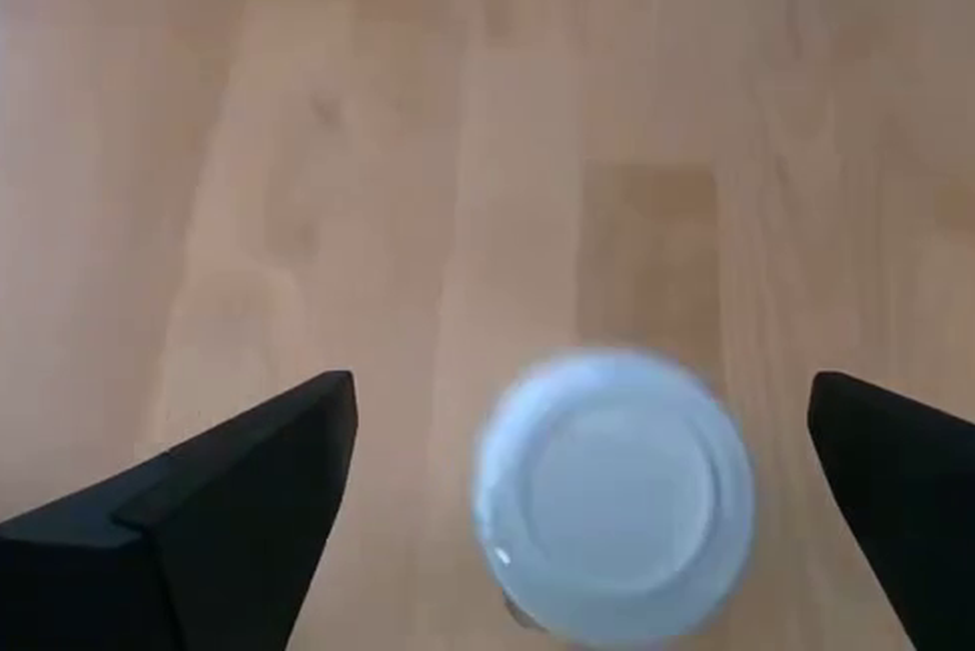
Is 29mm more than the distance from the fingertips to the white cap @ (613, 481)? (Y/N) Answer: Y
